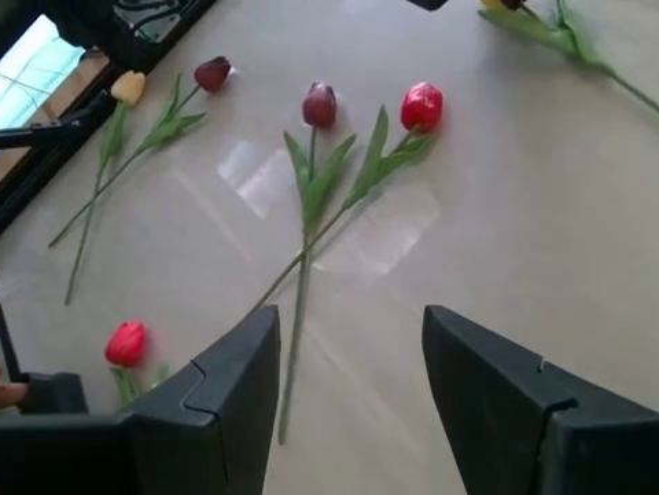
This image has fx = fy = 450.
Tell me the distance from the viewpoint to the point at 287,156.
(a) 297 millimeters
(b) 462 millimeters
(b)
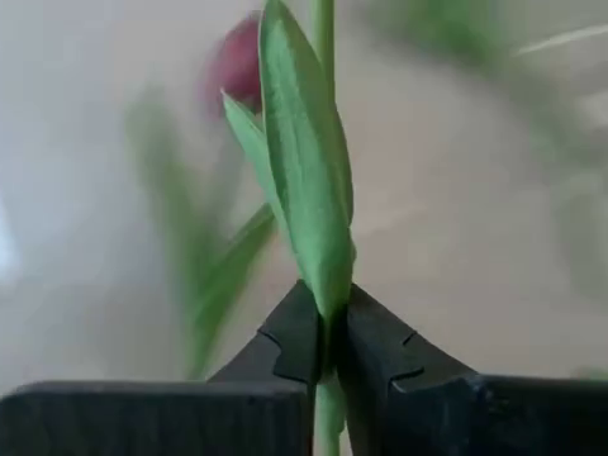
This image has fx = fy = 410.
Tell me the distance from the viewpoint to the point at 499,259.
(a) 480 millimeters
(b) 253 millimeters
(b)
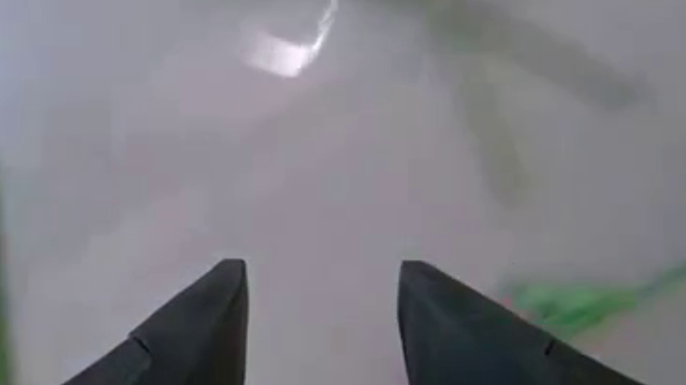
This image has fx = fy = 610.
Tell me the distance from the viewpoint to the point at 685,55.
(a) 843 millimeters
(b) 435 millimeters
(b)
